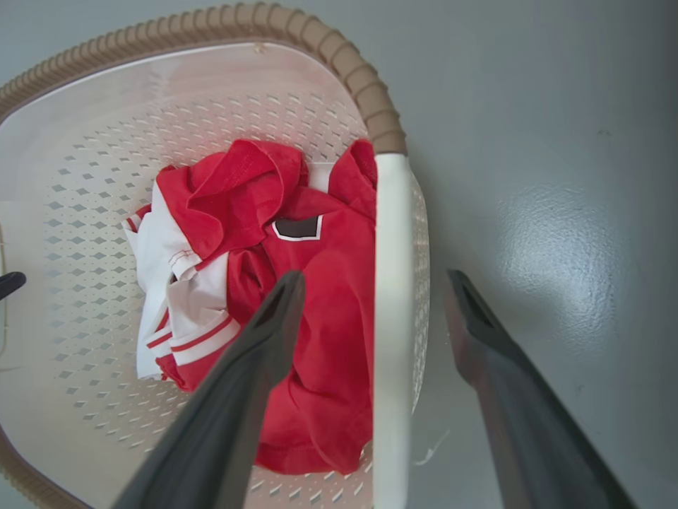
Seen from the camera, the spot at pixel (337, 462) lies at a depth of 6.6 inches.
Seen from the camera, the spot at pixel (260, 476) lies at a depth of 7.3 inches.
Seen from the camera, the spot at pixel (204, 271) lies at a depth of 9.0 inches.
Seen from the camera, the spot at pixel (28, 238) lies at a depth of 9.5 inches.
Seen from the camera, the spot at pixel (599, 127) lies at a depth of 7.3 inches.
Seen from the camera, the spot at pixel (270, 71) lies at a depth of 6.4 inches.
